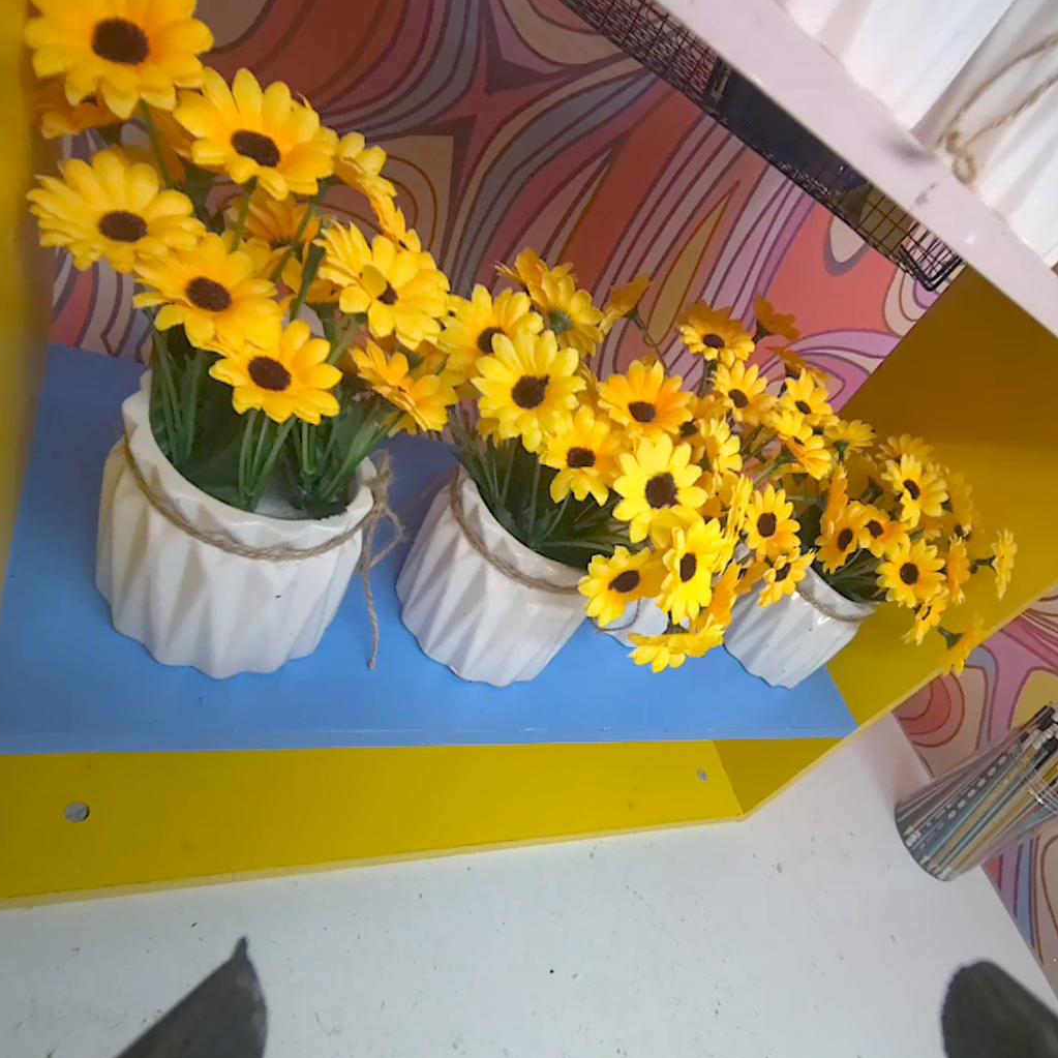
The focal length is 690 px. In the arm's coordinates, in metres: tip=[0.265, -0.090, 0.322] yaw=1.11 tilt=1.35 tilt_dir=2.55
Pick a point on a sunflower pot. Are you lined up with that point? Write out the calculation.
Sunflower pot: pixel (219, 583)
Where the gripper would land if lowered vertically: below the image
Gap right in the image ≈ -0.085 m
Gap up in the image ≈ 0.143 m
Image right, in the arm's axes = (cos(yaw), sin(yaw)) = (cos(1.11), sin(1.11)) = (0.445, 0.896)
Image up, in the arm's axes = (-sin(yaw), cos(yaw)) = (-0.896, 0.445)
Move = gap right × image right + gap up × image up = -0.085 × (0.445, 0.896) + 0.143 × (-0.896, 0.445) = (-0.166, -0.013) m
New position = tip + move = (0.265, -0.090) + (-0.166, -0.013) = (0.099, -0.103) m
Length of the move = √((-0.166)² + (-0.013)²) = 0.167 m
Lined up (within 0.02 m)? 0.167 ≥ 0.02, so no
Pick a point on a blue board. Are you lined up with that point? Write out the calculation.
Blue board: pixel (82, 696)
Where the gripper would land if lowered vertically: below the image
Gap right in the image ≈ -0.112 m
Gap up in the image ≈ 0.123 m
Image right, in the arm's axes = (cos(yaw), sin(yaw)) = (cos(1.11), sin(1.11)) = (0.445, 0.896)
Image up, in the arm's axes = (-sin(yaw), cos(yaw)) = (-0.896, 0.445)
Move = gap right × image right + gap up × image up = -0.112 × (0.445, 0.896) + 0.123 × (-0.896, 0.445) = (-0.160, -0.046) m
New position = tip + move = (0.265, -0.090) + (-0.160, -0.046) = (0.105, -0.136) m
Length of the move = √((-0.160)² + (-0.046)²) = 0.166 m
Lined up (within 0.02 m)? 0.166 ≥ 0.02, so no
